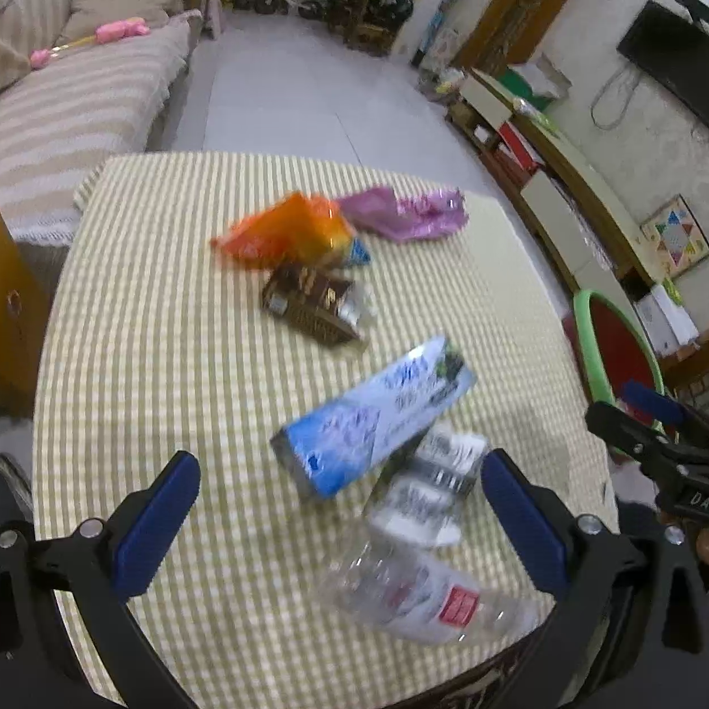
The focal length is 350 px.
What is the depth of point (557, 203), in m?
1.152
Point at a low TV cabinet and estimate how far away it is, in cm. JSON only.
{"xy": [565, 176], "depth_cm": 109.2}
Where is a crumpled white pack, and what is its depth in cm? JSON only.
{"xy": [429, 487], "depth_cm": 19.6}
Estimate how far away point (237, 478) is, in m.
0.201
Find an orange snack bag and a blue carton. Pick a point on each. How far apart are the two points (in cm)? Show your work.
Orange snack bag: at (288, 232), depth ~ 22.3 cm
Blue carton: at (373, 416), depth ~ 20.9 cm
Gap in the image plane ~ 13.2 cm
Depth gap = 22.3 - 20.9 = 1.4 cm
Distance = sqrt(gap in the image plane**2 + depth gap**2) = sqrt(13.2**2 + 1.4**2) = 13.3 cm
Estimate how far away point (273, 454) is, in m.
0.215
